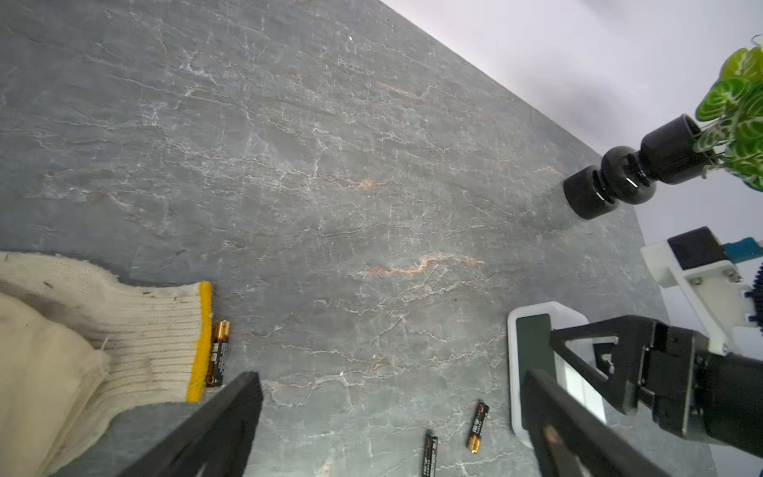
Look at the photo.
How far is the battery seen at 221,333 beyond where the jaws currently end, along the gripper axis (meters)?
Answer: Approximately 0.089 meters.
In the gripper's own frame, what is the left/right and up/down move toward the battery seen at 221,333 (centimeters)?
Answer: Move the gripper 12.5 centimeters left and 6.8 centimeters down.
